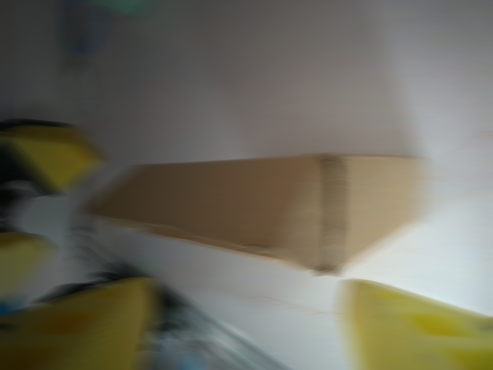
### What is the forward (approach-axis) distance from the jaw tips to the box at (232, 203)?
Roughly 3.9 centimeters ahead of the tips.

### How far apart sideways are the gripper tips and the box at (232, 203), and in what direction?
0.7 centimeters left to line up with the box at (232, 203).

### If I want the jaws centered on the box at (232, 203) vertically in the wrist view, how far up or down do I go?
Go 0.9 centimeters up.

